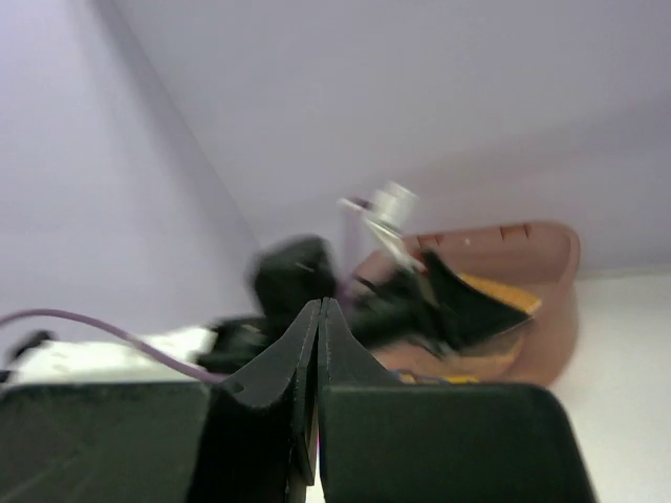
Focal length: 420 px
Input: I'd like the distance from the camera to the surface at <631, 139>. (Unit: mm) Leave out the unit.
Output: 633
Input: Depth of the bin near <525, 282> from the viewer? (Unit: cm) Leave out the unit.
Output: 76.7
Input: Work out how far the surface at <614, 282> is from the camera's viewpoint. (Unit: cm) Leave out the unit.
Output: 72.8
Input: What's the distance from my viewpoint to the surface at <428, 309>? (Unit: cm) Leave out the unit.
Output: 34.9
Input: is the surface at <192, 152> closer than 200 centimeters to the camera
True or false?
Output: True
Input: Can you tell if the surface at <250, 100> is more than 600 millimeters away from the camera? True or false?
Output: True
